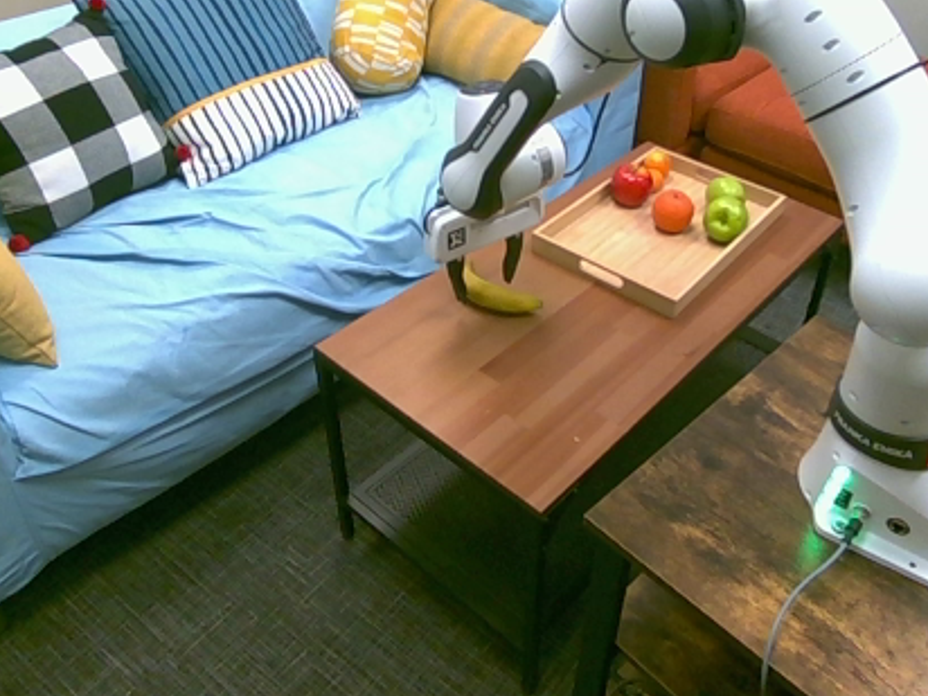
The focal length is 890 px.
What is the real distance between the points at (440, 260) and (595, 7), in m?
0.484
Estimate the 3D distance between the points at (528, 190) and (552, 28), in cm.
23.5
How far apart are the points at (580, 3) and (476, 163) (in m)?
0.242
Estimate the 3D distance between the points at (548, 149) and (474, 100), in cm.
12.2
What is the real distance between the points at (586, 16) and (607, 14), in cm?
2.6
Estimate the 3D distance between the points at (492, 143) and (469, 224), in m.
0.248
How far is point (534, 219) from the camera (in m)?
1.380
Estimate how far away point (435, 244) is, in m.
1.285
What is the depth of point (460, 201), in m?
1.140
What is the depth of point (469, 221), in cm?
130.2
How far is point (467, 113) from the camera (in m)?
1.208
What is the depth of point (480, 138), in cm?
108.9
